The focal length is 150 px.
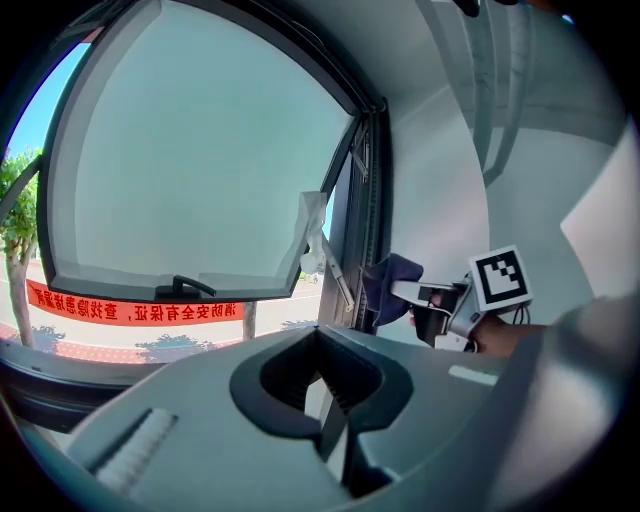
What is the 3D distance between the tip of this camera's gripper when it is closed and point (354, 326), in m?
0.337

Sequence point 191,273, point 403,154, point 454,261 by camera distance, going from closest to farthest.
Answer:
point 454,261 < point 191,273 < point 403,154

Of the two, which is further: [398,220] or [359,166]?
[359,166]

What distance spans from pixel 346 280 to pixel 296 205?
298 mm

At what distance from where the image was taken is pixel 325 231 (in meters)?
0.565

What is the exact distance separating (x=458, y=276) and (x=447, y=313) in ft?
0.736

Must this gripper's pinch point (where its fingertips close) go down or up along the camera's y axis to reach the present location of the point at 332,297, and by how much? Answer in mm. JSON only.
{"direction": "down", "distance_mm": 100}

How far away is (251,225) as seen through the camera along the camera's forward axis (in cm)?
41.7

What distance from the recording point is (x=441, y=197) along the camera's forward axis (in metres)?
0.318

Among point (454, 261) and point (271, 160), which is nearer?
point (454, 261)

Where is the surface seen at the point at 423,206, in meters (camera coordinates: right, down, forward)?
(0.285, -0.130, 0.352)

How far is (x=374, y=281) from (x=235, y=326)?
369.4 centimetres

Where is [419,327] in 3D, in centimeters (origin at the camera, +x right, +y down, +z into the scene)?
(16.0, 11.7, 20.0)

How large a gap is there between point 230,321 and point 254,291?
10.820 ft

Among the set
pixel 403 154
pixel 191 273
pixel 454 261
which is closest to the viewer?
pixel 454 261

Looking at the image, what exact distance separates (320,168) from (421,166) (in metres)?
0.332

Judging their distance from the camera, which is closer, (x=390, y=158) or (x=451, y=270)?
(x=451, y=270)

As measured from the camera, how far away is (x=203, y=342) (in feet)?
8.288

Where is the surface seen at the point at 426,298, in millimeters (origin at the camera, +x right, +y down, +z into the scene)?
(143, 59, 171)

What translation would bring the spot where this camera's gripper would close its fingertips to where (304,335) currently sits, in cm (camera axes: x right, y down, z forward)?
(-1.7, 0.0, -1.8)

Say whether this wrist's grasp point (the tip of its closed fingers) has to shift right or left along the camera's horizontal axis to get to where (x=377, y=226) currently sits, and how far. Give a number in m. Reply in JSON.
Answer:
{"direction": "right", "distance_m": 0.158}

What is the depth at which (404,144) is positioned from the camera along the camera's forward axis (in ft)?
1.296

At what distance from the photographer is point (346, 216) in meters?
0.509

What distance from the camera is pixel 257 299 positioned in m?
0.464

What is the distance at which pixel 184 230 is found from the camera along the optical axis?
298 millimetres

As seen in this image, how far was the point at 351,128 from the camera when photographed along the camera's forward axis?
0.476 m
